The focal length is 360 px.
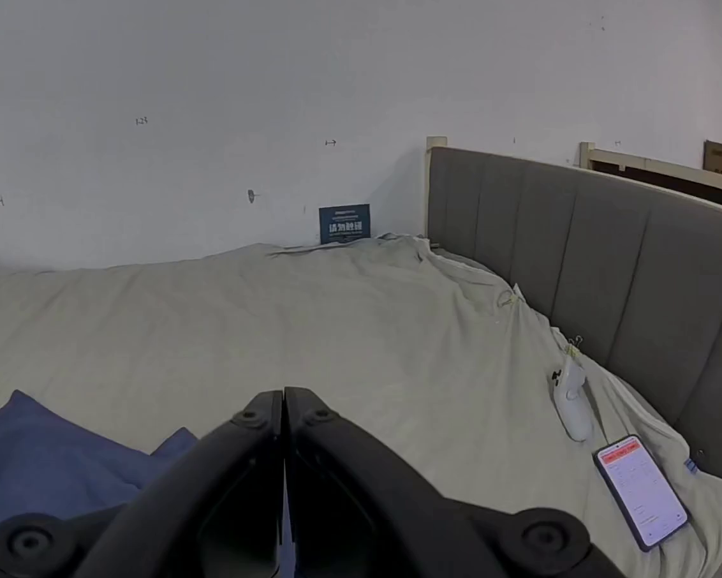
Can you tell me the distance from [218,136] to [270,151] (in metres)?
0.174

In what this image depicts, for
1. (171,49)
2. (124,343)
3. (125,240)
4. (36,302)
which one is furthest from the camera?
(125,240)

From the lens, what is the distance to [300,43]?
938 millimetres

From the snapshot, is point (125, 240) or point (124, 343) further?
point (125, 240)

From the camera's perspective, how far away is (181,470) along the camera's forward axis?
0.064m

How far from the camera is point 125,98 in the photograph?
2.770ft

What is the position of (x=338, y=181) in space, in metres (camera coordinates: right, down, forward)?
(-0.069, -0.352, 1.157)

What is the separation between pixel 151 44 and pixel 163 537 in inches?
48.69

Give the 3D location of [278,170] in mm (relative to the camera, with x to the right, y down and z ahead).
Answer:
(-258, -378, 1087)

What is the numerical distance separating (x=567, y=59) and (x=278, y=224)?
1403 mm

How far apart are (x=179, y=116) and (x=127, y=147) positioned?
20.1cm

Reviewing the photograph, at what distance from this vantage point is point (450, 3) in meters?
0.998

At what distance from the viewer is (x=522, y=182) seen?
0.692m

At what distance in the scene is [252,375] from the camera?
55.9 centimetres

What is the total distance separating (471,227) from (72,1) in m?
1.423

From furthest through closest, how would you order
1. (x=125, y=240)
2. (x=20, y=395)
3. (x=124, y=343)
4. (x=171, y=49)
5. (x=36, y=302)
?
(x=125, y=240) > (x=171, y=49) > (x=36, y=302) > (x=124, y=343) > (x=20, y=395)

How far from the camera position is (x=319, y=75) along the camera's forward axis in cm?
99.8

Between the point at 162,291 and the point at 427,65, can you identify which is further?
the point at 427,65

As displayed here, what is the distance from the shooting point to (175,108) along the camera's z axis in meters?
0.911

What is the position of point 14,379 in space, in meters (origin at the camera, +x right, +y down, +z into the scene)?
(-0.602, 0.198, 0.437)

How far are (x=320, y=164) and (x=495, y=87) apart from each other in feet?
2.418

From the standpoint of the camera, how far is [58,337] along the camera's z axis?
0.581 m

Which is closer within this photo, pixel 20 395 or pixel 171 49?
pixel 20 395
